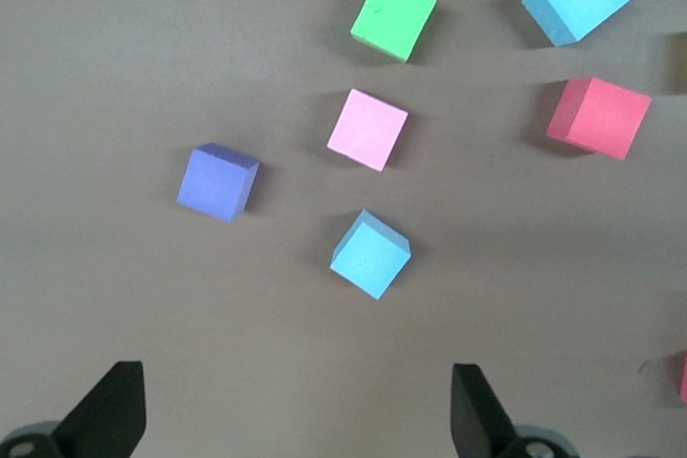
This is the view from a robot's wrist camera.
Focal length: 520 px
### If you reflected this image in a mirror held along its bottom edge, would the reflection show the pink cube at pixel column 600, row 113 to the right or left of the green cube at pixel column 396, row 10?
right

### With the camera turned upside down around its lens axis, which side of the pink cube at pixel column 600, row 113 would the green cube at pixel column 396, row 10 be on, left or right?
right

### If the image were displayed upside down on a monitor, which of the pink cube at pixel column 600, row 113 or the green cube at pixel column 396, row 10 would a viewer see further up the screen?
the pink cube

